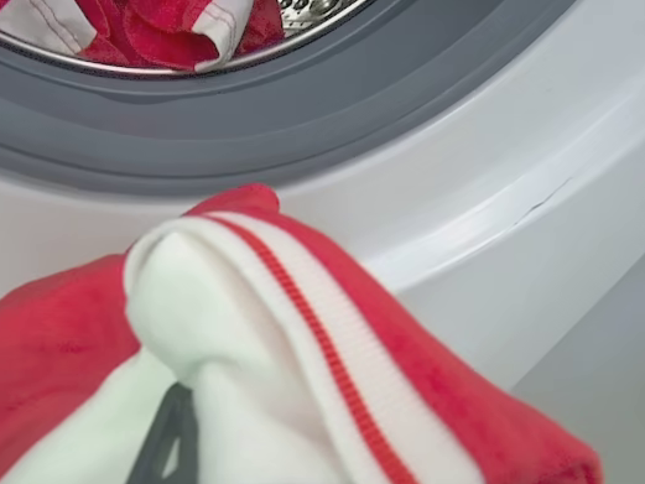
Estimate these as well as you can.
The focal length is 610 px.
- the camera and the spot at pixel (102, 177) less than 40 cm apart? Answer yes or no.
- Yes.
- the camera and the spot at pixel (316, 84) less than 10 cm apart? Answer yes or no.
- No.
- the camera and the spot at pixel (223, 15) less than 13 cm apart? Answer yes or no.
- No.
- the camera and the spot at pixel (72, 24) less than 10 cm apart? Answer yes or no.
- No.
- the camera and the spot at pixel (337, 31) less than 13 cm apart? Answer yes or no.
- No.
